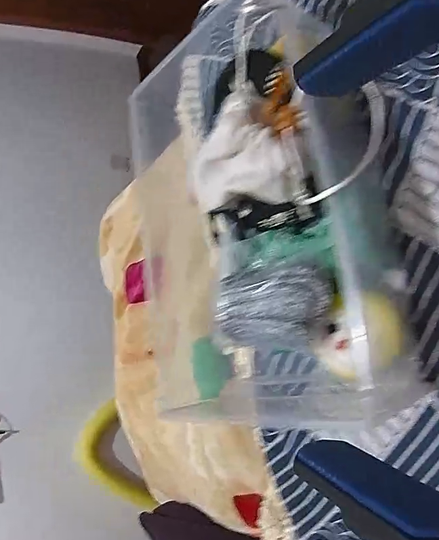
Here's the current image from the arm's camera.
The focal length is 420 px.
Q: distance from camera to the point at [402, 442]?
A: 0.215 m.
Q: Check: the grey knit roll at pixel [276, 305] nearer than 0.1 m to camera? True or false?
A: False.
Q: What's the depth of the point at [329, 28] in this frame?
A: 0.252 m.
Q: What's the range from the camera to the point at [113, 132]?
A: 1.968 m.
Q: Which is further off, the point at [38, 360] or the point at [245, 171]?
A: The point at [38, 360].
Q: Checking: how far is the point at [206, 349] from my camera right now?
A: 0.306 m.
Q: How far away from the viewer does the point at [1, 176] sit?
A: 1.572 m.
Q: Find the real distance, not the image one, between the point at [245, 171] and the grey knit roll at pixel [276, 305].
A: 0.071 m.
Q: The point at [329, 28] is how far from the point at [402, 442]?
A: 0.274 m.
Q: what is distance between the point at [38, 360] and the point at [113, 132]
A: 1.182 m.
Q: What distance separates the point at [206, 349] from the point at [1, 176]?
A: 1.629 m.
